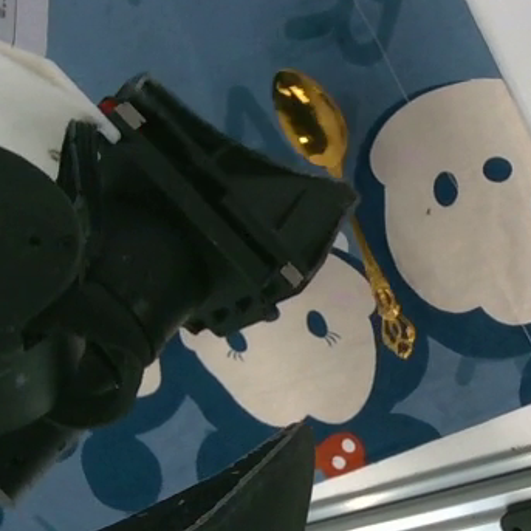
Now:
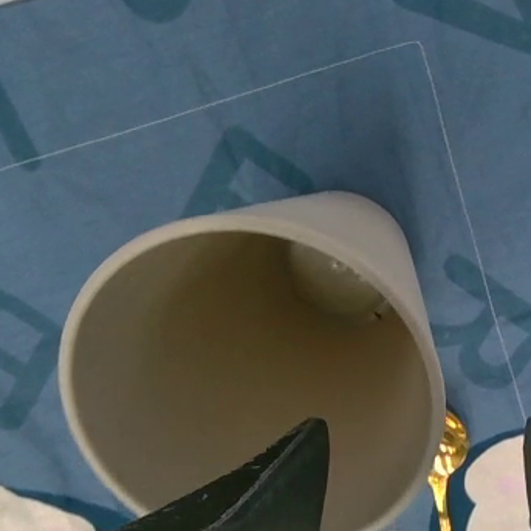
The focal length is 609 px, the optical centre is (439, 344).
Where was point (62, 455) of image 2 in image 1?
hidden
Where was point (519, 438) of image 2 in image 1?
[406, 110]
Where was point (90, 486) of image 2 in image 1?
hidden
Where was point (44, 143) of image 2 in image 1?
out of view
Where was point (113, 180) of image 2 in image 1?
out of view
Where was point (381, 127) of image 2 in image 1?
out of view
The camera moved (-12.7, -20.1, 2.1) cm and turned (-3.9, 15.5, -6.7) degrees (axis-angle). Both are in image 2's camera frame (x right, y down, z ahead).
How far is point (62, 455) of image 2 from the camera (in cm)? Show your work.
In image 1: hidden, so can't triangulate
Estimated depth ≈ 28.8 cm
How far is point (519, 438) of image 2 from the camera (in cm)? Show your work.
In image 1: (406, 110)
Lens distortion: small
With the camera's turn undone = (406, 110) rotated by (3.9, -15.5, 6.7) degrees = (264, 36)
Disparity in y = 36 − 438 = -402 px
Pixels from centre = 36 − 344 = -308 px
Depth = (focal length × move down − pixels from centre × move ahead) / disparity = (609 × (-20.1) − (-308) × 2.1) / (-402) = (-12240.9 − (-646.8)) / (-402) = -11594.1 / (-402) = 28.8 cm
